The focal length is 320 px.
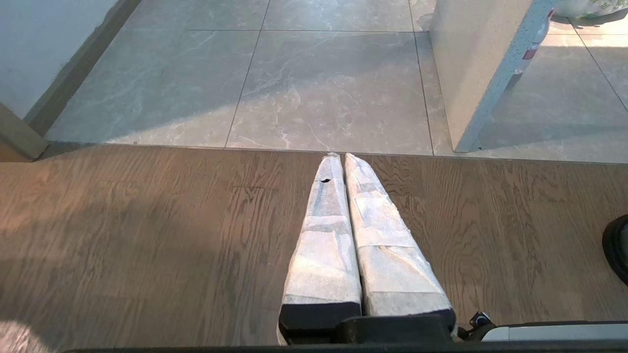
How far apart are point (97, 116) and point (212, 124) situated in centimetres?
39.1

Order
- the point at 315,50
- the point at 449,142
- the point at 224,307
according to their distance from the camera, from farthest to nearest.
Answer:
the point at 315,50 > the point at 449,142 > the point at 224,307

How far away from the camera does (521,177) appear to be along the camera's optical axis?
865 mm

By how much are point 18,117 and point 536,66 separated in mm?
1672

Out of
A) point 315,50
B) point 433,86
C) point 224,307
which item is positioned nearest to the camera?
point 224,307

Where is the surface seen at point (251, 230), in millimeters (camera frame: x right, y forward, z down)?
(-154, 807, 120)

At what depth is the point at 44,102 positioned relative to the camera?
1.011 metres

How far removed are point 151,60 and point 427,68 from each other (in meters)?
1.020

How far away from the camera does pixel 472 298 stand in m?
0.702

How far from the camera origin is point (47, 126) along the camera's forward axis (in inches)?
40.07

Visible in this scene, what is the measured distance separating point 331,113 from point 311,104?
0.079 metres

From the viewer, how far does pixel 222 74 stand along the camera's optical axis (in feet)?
3.767

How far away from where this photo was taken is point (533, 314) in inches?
26.67

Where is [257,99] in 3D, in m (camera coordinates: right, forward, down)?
(-0.183, 1.070, -0.280)

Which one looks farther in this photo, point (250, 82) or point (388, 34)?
point (388, 34)

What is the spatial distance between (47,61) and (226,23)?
643 millimetres

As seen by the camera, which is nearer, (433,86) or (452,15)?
(452,15)

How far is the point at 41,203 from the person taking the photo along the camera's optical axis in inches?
34.27

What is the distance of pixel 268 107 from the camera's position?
104.7 centimetres

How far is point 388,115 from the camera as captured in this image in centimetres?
100.8

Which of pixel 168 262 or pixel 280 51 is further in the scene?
pixel 280 51

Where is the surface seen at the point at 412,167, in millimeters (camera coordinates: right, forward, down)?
(279, 895, -42)

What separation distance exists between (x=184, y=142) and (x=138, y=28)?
718 mm
